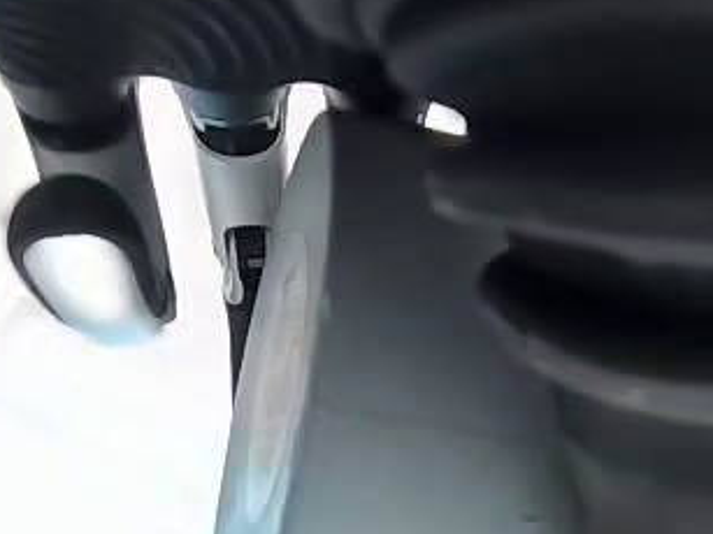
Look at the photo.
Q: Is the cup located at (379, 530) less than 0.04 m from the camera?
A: No.
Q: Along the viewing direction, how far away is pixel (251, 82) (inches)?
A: About 3.6 in.
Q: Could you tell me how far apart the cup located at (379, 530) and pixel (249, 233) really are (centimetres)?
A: About 9.3 cm.
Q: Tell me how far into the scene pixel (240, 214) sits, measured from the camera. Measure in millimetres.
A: About 153 mm.
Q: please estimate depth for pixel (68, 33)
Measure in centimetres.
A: About 8.5 cm.
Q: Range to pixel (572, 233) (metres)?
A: About 0.054 m.
